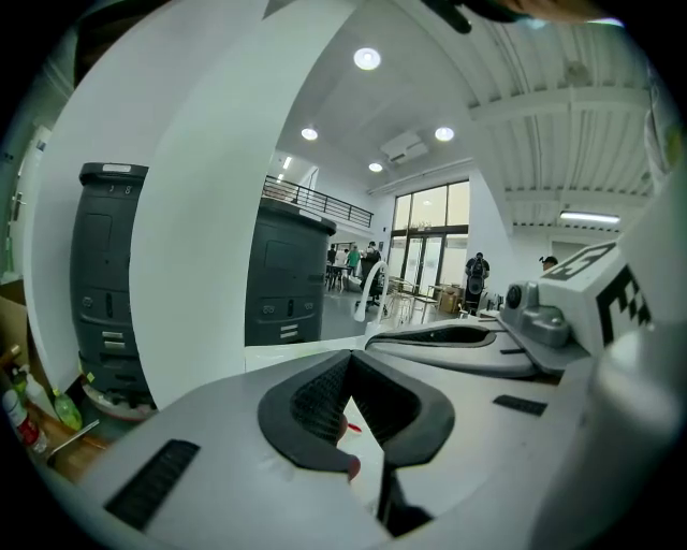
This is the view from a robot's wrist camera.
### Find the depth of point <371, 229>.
Around 700.2 cm.

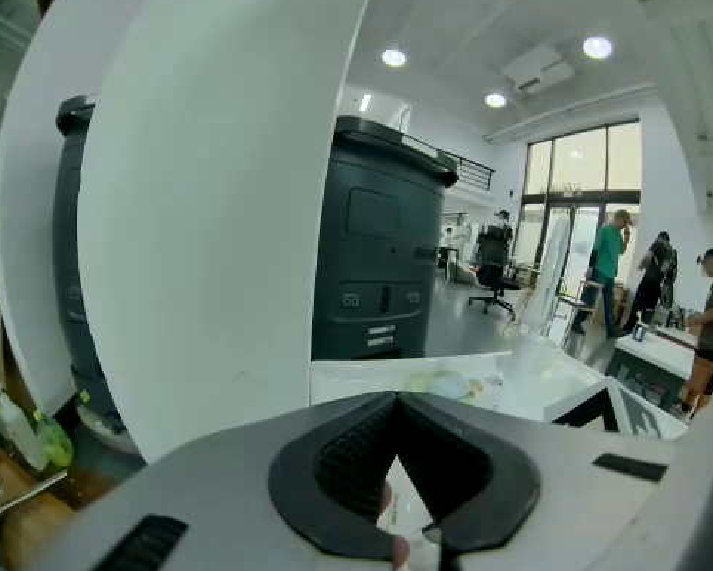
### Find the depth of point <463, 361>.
Around 44.2 cm.

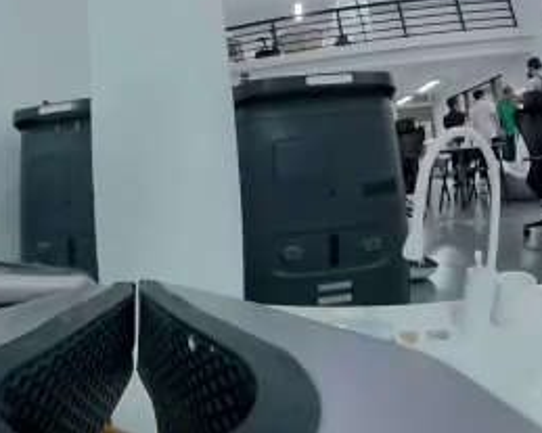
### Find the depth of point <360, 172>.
Around 93.6 cm.

